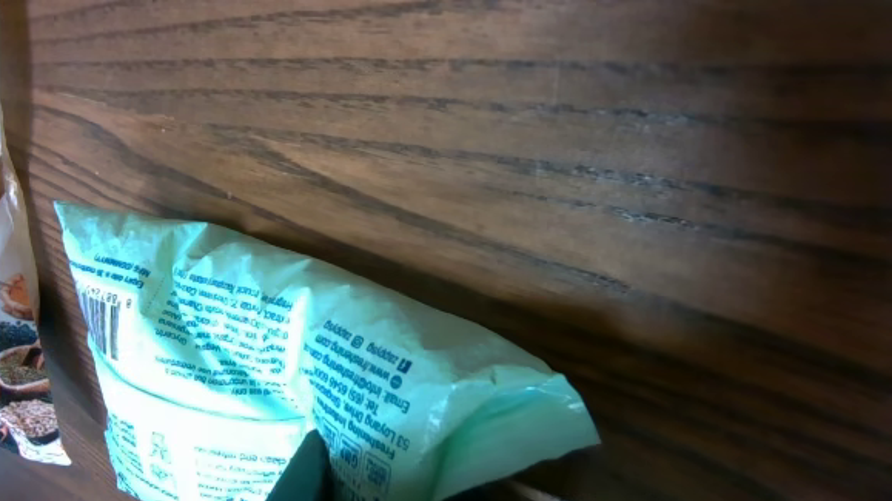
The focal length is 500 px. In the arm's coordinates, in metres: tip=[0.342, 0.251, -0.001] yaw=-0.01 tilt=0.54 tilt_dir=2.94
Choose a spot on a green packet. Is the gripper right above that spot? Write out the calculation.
Green packet: at (256, 347)
Where the gripper would land: (423, 426)
Error right in the image ~ -0.027 m
Error up in the image ~ 0.020 m
Image right, in the arm's axes = (cos(yaw), sin(yaw)) = (cos(-0.01), sin(-0.01)) = (1.000, -0.010)
Image up, in the arm's axes = (-sin(yaw), cos(yaw)) = (0.010, 1.000)
Move = error right * image right + error up * image up = -0.027 * (1.000, -0.010) + 0.020 * (0.010, 1.000) = (-0.027, 0.020) m
New position = tip + move = (0.342, 0.251) + (-0.027, 0.020) = (0.315, 0.271) m
Length of the move = sqrt((-0.027)**2 + 0.020**2) = 0.034 m
Lined up (within 0.02 m)? 0.034 >= 0.02, so no
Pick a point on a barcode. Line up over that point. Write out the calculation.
Barcode: at (99, 310)
Where the gripper would land: (423, 426)
Error right in the image ~ -0.076 m
Error up in the image ~ 0.017 m
Image right, in the arm's axes = (cos(yaw), sin(yaw)) = (cos(-0.01), sin(-0.01)) = (1.000, -0.010)
Image up, in the arm's axes = (-sin(yaw), cos(yaw)) = (0.010, 1.000)
Move = error right * image right + error up * image up = -0.076 * (1.000, -0.010) + 0.017 * (0.010, 1.000) = (-0.076, 0.018) m
New position = tip + move = (0.342, 0.251) + (-0.076, 0.018) = (0.266, 0.269) m
Length of the move = sqrt((-0.076)**2 + 0.018**2) = 0.078 m
Lined up before the move (within 0.02 m)? 0.078 >= 0.02, so no
